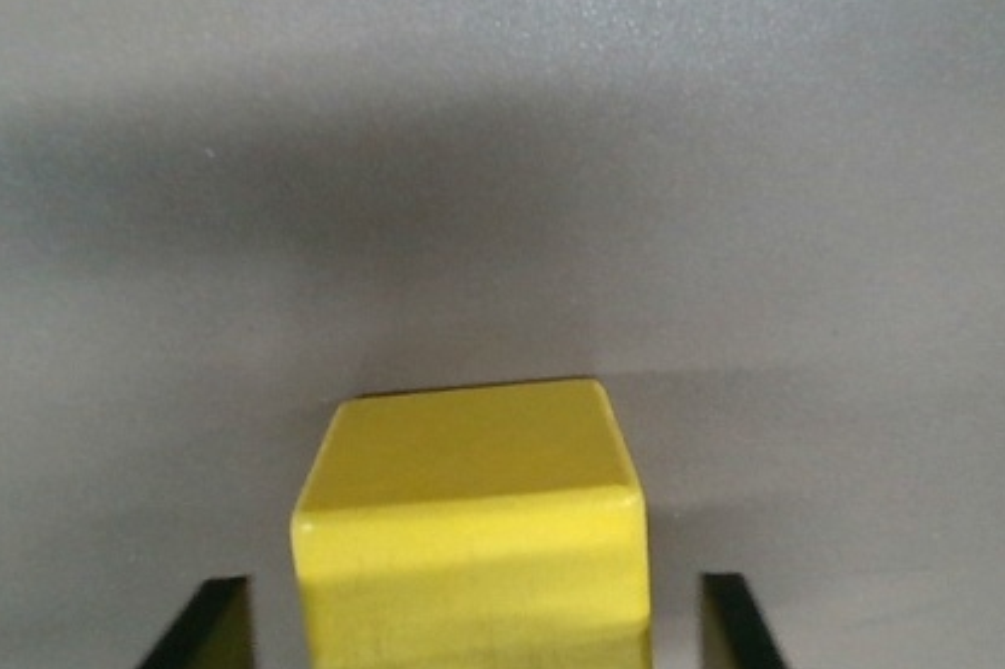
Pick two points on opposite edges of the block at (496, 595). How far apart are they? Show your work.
Physical size ≈ 4.7 cm
Opposite edges: (305, 614), (648, 580)
Size in the image = √((648 − 305)² + (614 − 580)²) = 345 px
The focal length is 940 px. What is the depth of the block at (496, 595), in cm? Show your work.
Distance from the camera = focal length × physical size / size in the image = 940 × 4.7 / 345 = 12.8 cm
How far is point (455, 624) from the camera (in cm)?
12.8
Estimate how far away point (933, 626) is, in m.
0.188
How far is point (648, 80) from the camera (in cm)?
16.3
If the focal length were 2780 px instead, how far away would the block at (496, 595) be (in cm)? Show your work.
Distance from the camera = focal length × physical size / size in the image = 2780 × 4.7 / 345 = 37.9 cm
